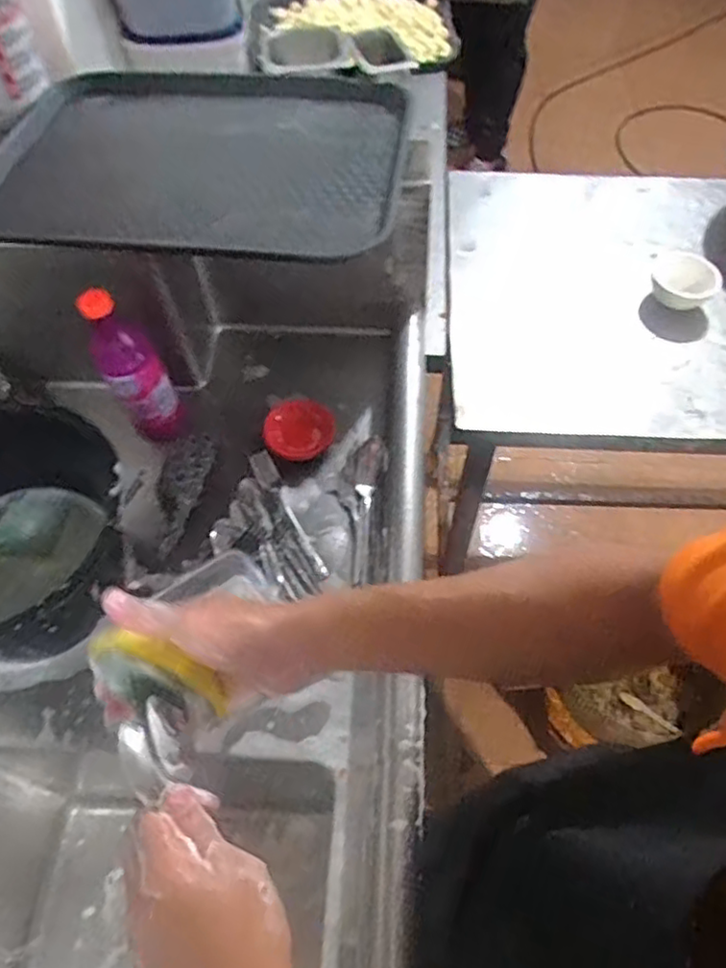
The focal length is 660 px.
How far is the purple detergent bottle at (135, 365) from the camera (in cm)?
77.2
